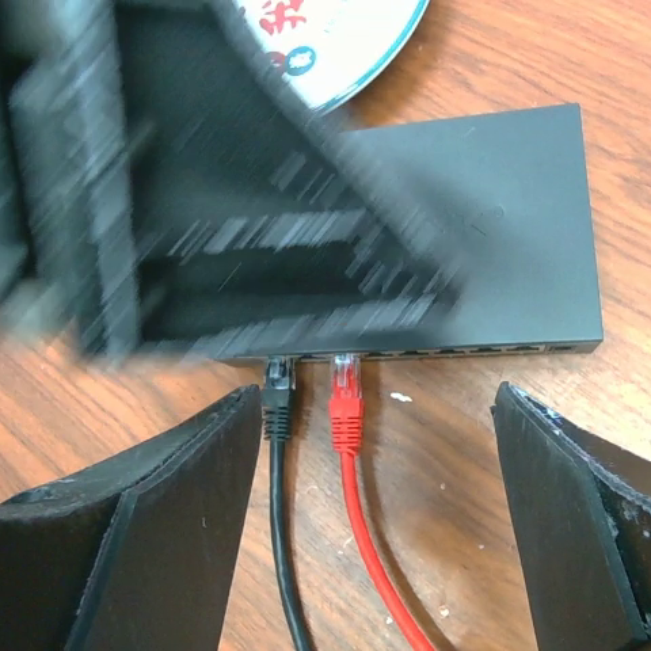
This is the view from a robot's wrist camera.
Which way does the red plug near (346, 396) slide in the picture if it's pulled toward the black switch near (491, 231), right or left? Right
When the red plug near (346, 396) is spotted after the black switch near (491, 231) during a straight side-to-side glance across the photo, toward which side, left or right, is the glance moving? Left
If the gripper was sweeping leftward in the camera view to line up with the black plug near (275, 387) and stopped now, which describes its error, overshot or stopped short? Stopped short
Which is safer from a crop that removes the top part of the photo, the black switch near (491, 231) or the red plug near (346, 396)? The red plug
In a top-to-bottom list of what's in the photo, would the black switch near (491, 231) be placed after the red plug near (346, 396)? No
